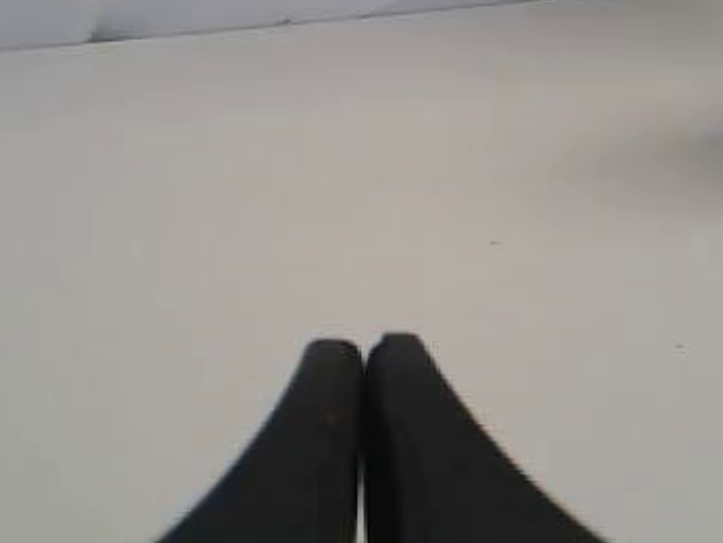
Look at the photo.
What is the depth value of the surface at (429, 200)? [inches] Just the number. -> 19.2
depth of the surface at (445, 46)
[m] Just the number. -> 0.626
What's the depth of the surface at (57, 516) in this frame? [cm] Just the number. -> 35.3
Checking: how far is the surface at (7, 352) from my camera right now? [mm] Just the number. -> 425
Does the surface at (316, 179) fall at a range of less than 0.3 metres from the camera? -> No
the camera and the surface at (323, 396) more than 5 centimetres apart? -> Yes
